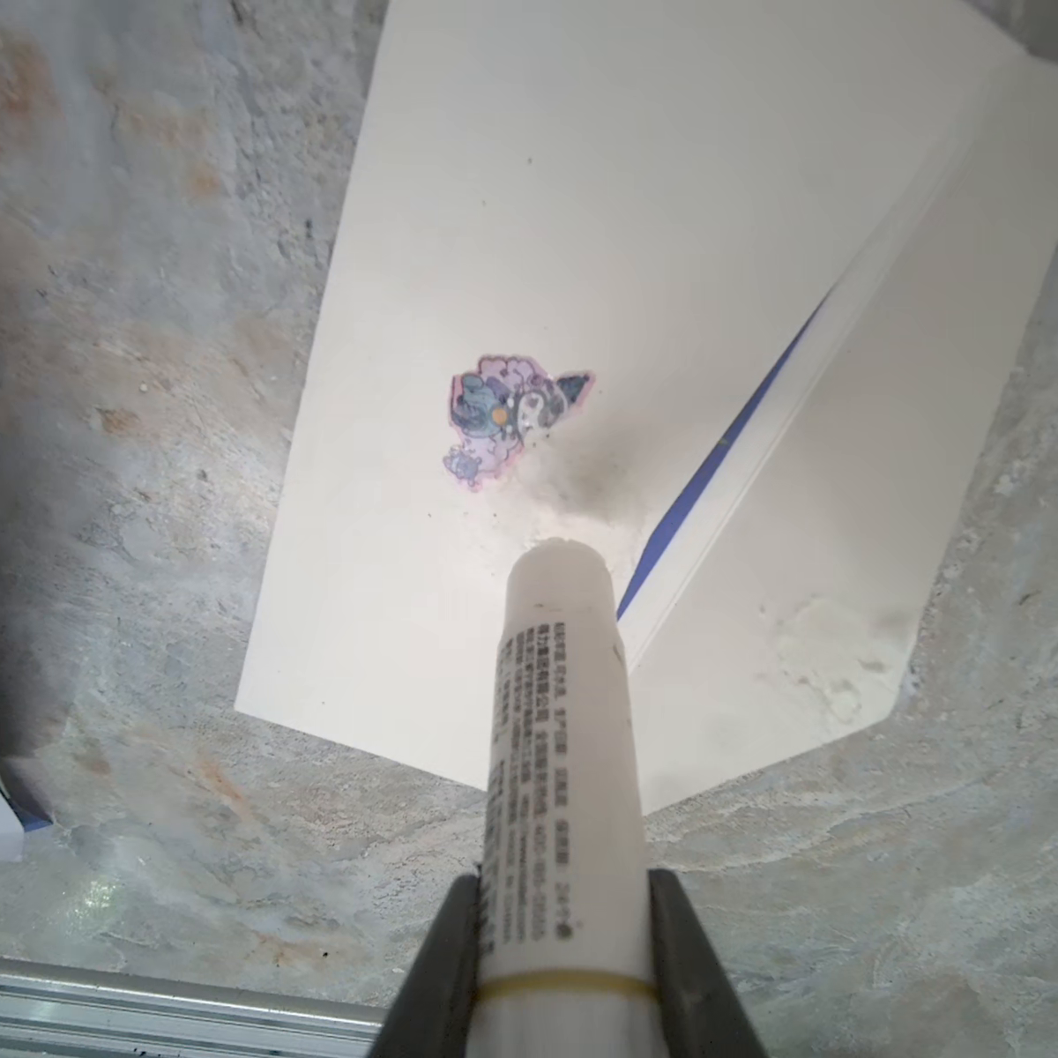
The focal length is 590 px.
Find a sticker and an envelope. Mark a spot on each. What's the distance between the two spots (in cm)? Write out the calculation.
Sticker: at (511, 417), depth ≈ 14.4 cm
Envelope: at (558, 230), depth ≈ 12.4 cm
Gap in the image plane ≈ 3.4 cm
Depth gap = 14.4 - 12.4 = 2.0 cm
Total distance = √(gap in the image plane² + depth gap²) = √(3.4² + 2.0²) = 3.9 cm
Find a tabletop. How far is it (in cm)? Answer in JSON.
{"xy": [7, 320], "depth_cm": 13.5}
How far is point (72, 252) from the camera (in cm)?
12.8
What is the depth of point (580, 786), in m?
0.086
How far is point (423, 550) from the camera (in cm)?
16.3
